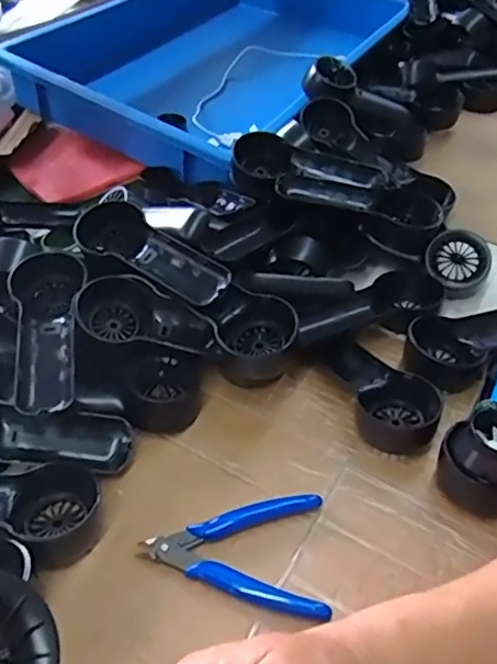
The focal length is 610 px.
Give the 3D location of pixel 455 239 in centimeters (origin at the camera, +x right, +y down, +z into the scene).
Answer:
(19.0, -8.6, 56.5)

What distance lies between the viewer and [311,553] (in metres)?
0.415

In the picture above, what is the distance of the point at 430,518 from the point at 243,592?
0.454ft

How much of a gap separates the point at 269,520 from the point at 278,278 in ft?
0.683

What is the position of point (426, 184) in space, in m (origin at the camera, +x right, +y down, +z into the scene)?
(0.190, -0.158, 0.653)

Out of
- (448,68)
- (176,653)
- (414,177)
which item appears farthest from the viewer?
(448,68)

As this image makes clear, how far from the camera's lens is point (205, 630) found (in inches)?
14.93

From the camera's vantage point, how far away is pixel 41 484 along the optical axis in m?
0.423

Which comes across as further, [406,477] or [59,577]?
[406,477]

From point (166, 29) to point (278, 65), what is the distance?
0.394m

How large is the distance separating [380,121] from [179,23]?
0.659 meters

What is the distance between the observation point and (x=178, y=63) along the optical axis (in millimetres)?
1242

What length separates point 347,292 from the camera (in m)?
0.547

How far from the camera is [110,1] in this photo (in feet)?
3.383

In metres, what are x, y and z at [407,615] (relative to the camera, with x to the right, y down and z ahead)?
(0.076, 0.135, 0.305)

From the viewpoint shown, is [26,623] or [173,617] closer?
[26,623]

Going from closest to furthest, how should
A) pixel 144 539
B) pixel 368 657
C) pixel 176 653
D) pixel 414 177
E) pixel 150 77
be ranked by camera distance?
pixel 368 657, pixel 176 653, pixel 144 539, pixel 414 177, pixel 150 77

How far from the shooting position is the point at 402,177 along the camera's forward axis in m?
0.667

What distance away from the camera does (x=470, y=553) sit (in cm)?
41.6

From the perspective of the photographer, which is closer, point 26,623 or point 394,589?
point 26,623

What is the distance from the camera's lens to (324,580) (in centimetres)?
40.4

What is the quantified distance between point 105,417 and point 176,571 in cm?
12.0

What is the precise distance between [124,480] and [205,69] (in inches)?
40.17
